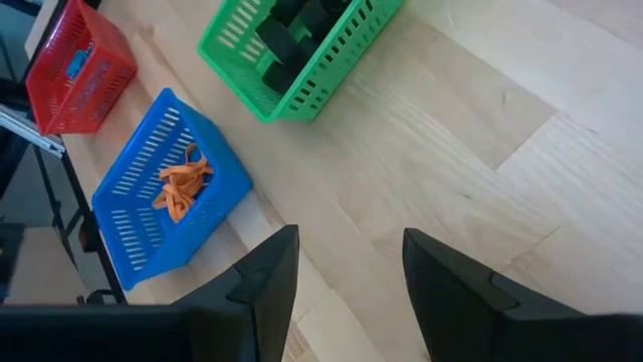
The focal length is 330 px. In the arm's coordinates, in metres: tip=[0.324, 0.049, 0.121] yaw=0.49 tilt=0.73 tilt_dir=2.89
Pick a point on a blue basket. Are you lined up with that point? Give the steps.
Blue basket: at (175, 240)
Going straight down, the gripper lands at: (443, 228)
Error right in the image: about -0.201 m
Error up in the image: about -0.012 m
Image right, in the arm's axes = (cos(yaw), sin(yaw)) = (cos(0.49), sin(0.49)) = (0.882, 0.471)
Image up, in the arm's axes = (-sin(yaw), cos(yaw)) = (-0.471, 0.882)
Move = error right * image right + error up * image up = -0.201 * (0.882, 0.471) + (-0.012) * (-0.471, 0.882) = (-0.172, -0.105) m
New position = tip + move = (0.324, 0.049) + (-0.172, -0.105) = (0.152, -0.056) m
Length of the move = sqrt((-0.172)^2 + (-0.105)^2) = 0.202 m
Lined up (within 0.02 m)? 0.202 >= 0.02, so no
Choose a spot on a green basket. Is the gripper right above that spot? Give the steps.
Green basket: at (233, 49)
Going straight down, the gripper lands at: (443, 228)
Error right in the image: about -0.162 m
Error up in the image: about 0.153 m
Image right, in the arm's axes = (cos(yaw), sin(yaw)) = (cos(0.49), sin(0.49)) = (0.882, 0.471)
Image up, in the arm's axes = (-sin(yaw), cos(yaw)) = (-0.471, 0.882)
Move = error right * image right + error up * image up = -0.162 * (0.882, 0.471) + 0.153 * (-0.471, 0.882) = (-0.215, 0.059) m
New position = tip + move = (0.324, 0.049) + (-0.215, 0.059) = (0.109, 0.108) m
Length of the move = sqrt((-0.215)^2 + 0.059^2) = 0.223 m
Lined up (within 0.02 m)? 0.223 >= 0.02, so no
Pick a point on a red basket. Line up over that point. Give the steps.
Red basket: at (83, 70)
Going straight down, the gripper lands at: (443, 228)
Error right in the image: about -0.370 m
Error up in the image: about 0.173 m
Image right, in the arm's axes = (cos(yaw), sin(yaw)) = (cos(0.49), sin(0.49)) = (0.882, 0.471)
Image up, in the arm's axes = (-sin(yaw), cos(yaw)) = (-0.471, 0.882)
Move = error right * image right + error up * image up = -0.370 * (0.882, 0.471) + 0.173 * (-0.471, 0.882) = (-0.408, -0.022) m
New position = tip + move = (0.324, 0.049) + (-0.408, -0.022) = (-0.084, 0.027) m
Length of the move = sqrt((-0.408)^2 + (-0.022)^2) = 0.409 m
Already lined up (within 0.02 m)? 0.409 >= 0.02, so no
